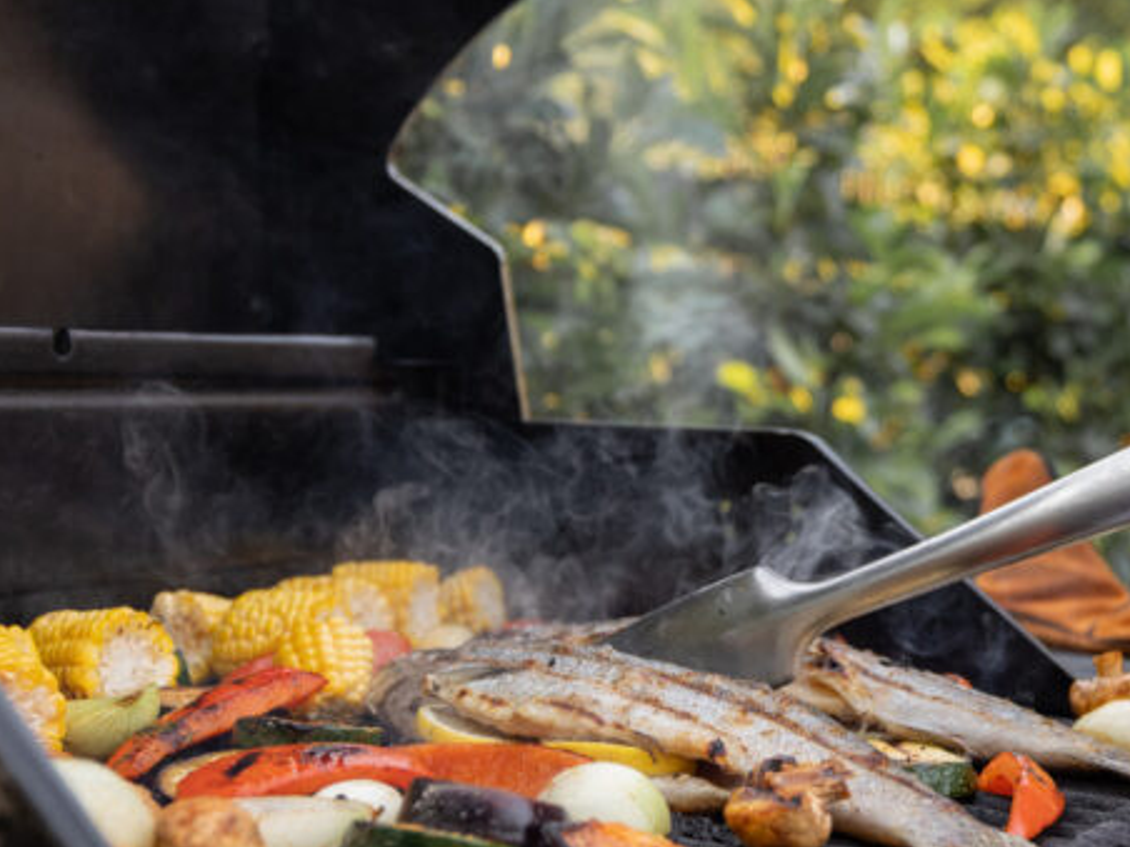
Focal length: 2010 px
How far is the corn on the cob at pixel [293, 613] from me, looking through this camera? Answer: 897 millimetres
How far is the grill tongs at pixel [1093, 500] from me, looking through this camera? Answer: 696 millimetres
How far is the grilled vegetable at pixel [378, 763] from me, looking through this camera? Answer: 725 millimetres
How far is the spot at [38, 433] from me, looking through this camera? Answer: 919 millimetres
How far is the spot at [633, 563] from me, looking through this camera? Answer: 1034 millimetres
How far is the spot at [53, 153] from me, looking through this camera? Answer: 980 millimetres
